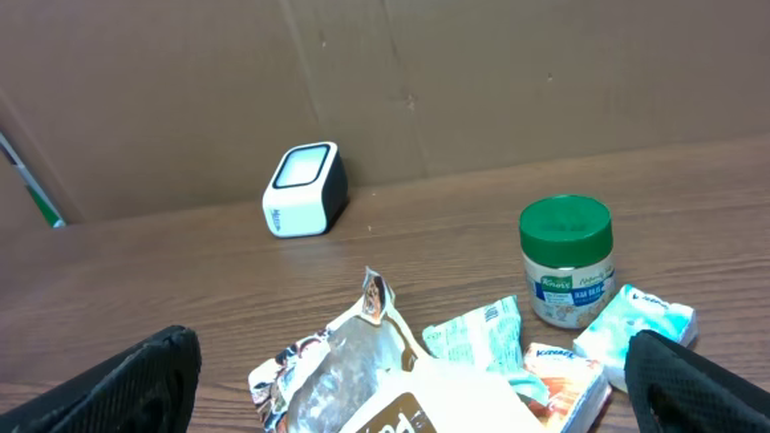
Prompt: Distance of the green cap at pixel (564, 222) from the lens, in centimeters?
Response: 31.5 centimeters

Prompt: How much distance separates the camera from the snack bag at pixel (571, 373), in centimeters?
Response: 26.4 centimeters

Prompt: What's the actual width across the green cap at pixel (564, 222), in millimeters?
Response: 62 millimeters

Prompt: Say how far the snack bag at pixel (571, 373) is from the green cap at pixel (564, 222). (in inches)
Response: 4.1 inches

